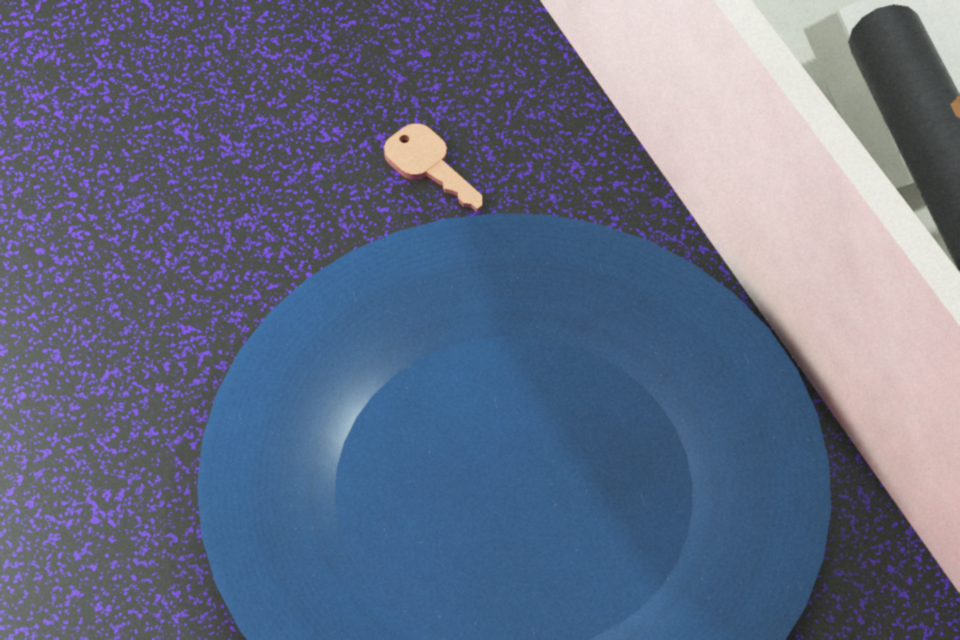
Query: how far apart the key at (x=428, y=162) and the plate at (x=513, y=448)
Result: Close to 0.126 metres.
Query: Give me the depth of the plate at (x=513, y=448).
Result: 0.866 metres or so.
Query: Need depth of the key at (x=428, y=162) from the camera.
Result: Depth: 0.930 metres.
Query: From this vantage point, how far off is the spot at pixel (x=915, y=486)?
Result: The camera is 0.839 metres from the spot at pixel (x=915, y=486).
Query: How far is the spot at pixel (x=655, y=16) from me, looking through this camera?
Result: 0.876 metres.
Query: Find the depth of the spot at pixel (x=379, y=630).
Result: That's 0.825 metres.
Query: What's the camera's distance to the spot at pixel (x=766, y=55)?
Result: It's about 0.811 metres away.
Query: dist the spot at pixel (x=340, y=567) to the spot at pixel (x=379, y=630)?
Result: Straight line: 0.028 metres.
